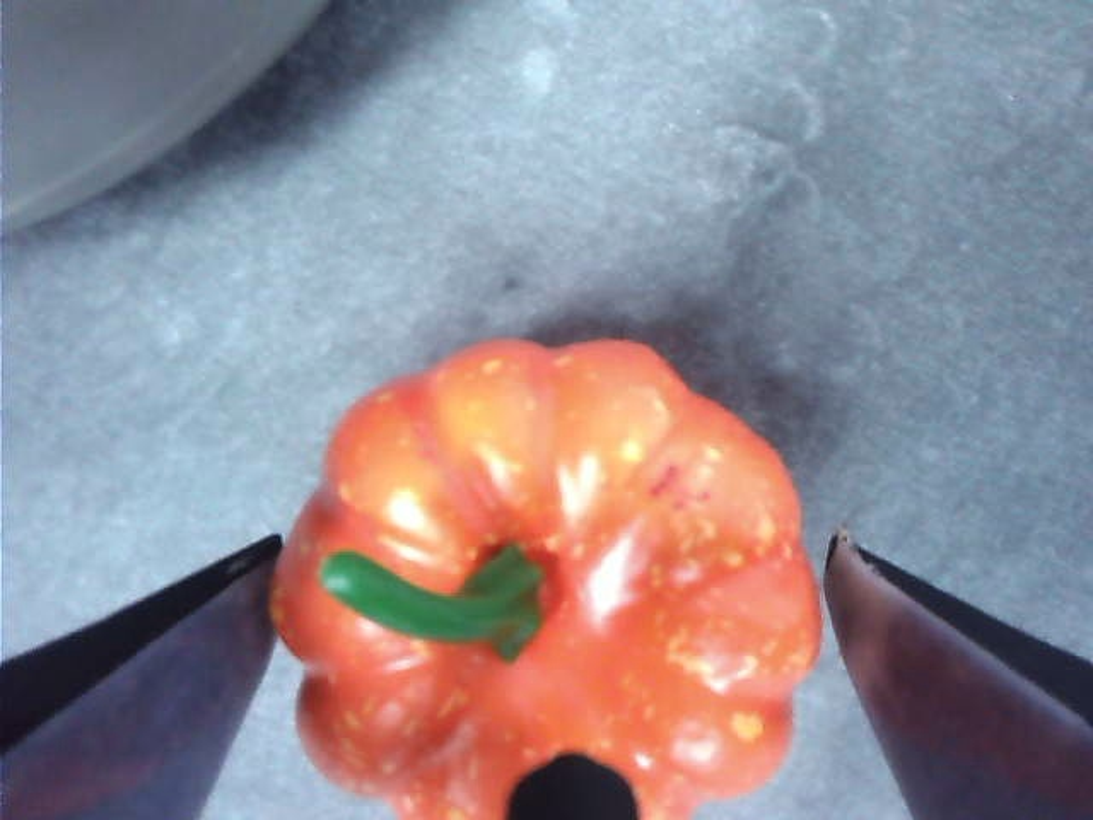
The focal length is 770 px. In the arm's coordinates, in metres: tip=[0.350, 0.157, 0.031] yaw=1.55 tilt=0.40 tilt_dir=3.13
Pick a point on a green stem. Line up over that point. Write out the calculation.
Green stem: pixel (434, 602)
Going straight down, the gripper lands at: (559, 556)
Error right in the image ≈ -0.014 m
Error up in the image ≈ 0.003 m
Image right, in the arm's axes = (cos(yaw), sin(yaw)) = (cos(1.55), sin(1.55)) = (0.021, 1.000)
Image up, in the arm's axes = (-sin(yaw), cos(yaw)) = (-1.000, 0.021)
Move = error right * image right + error up * image up = -0.014 * (0.021, 1.000) + 0.003 * (-1.000, 0.021) = (-0.003, -0.014) m
Target = tip + move = (0.350, 0.157) + (-0.003, -0.014) = (0.347, 0.143) m
Length of the move = sqrt((-0.003)^2 + (-0.014)^2) = 0.014 m
Lined up before the move (within 0.02 m)? 0.014 < 0.02, so yes
